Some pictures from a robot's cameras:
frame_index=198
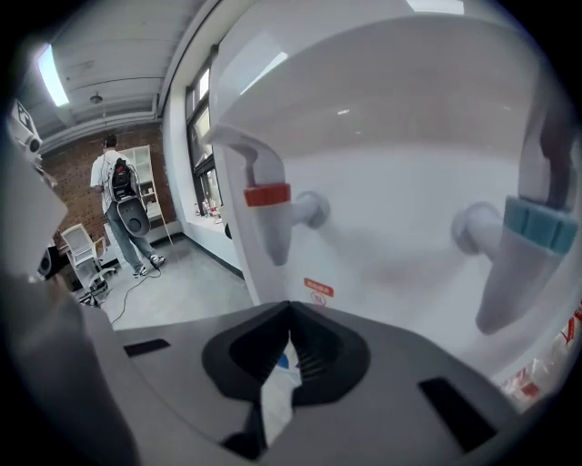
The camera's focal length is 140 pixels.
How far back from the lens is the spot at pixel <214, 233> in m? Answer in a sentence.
Looking through the camera, the spot at pixel <214, 233> is about 1.12 m away.
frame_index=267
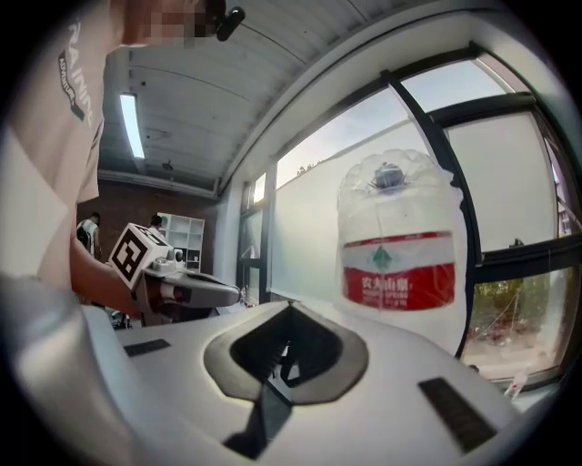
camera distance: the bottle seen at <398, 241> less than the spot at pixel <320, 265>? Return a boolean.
true
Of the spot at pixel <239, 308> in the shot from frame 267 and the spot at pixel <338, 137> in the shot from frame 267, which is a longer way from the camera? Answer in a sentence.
As for the spot at pixel <239, 308> in the shot from frame 267 and the spot at pixel <338, 137> in the shot from frame 267, the farther away is the spot at pixel <239, 308> in the shot from frame 267.
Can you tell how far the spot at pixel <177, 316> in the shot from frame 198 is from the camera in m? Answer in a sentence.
The camera is separated from the spot at pixel <177, 316> in the shot from frame 198 by 0.73 m.
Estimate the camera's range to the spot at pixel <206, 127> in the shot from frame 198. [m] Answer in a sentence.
In camera coordinates, the spot at pixel <206, 127> in the shot from frame 198 has a depth of 1.33 m.
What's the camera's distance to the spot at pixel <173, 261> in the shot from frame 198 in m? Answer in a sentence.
The spot at pixel <173, 261> in the shot from frame 198 appears at a camera distance of 1.43 m.
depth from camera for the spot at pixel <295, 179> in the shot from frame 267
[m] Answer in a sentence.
The range from the camera to the spot at pixel <295, 179> in the shot from frame 267 is 1.46 m.
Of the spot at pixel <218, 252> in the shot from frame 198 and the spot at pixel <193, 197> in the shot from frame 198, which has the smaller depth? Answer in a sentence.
Of the spot at pixel <218, 252> in the shot from frame 198 and the spot at pixel <193, 197> in the shot from frame 198, the one in front from the camera's view is the spot at pixel <218, 252> in the shot from frame 198.
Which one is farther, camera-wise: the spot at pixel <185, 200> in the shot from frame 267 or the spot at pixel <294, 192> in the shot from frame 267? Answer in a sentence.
Of the spot at pixel <185, 200> in the shot from frame 267 and the spot at pixel <294, 192> in the shot from frame 267, the camera is farther from the spot at pixel <185, 200> in the shot from frame 267.
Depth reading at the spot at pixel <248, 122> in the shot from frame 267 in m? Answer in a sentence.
The estimated depth of the spot at pixel <248, 122> in the shot from frame 267 from the camera is 1.50 m.
